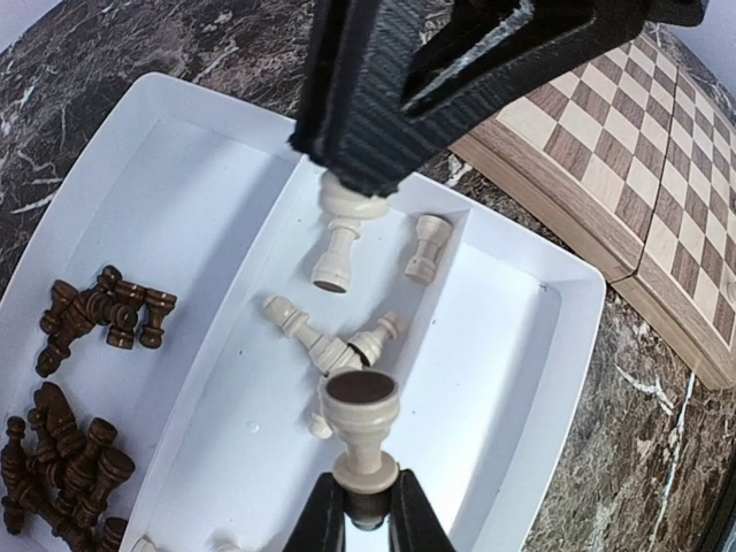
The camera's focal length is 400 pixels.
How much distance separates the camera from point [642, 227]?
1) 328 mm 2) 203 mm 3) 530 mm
2

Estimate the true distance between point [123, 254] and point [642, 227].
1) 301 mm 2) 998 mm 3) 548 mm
1

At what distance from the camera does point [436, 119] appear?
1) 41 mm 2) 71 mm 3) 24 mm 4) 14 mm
2

